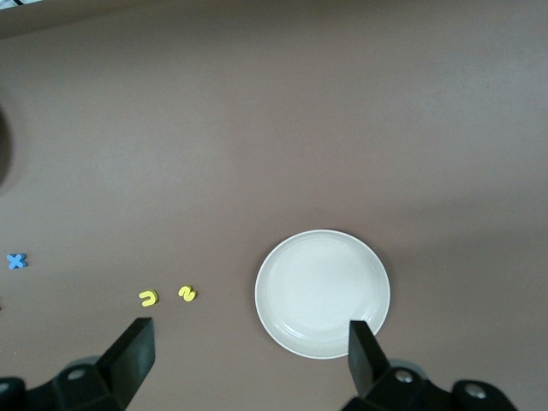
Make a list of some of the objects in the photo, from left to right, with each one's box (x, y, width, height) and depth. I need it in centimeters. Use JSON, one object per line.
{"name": "blue letter x", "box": [7, 253, 21, 17], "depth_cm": 53.1}
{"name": "white plate", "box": [255, 229, 135, 130], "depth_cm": 50.7}

